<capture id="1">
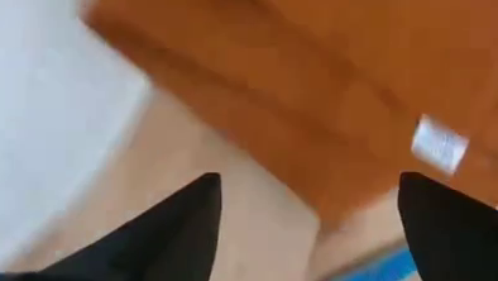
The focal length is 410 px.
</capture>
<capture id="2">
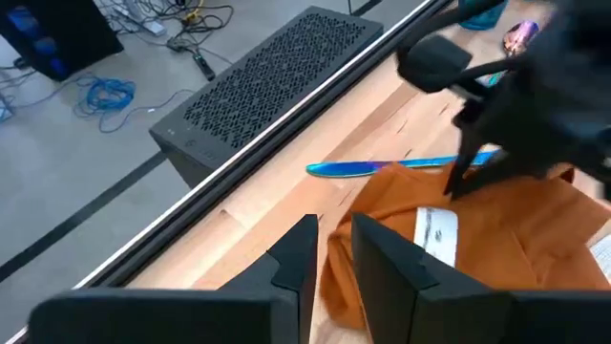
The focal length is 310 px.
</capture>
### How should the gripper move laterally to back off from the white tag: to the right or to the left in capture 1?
Left.

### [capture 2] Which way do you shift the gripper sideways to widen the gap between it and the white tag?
Left.

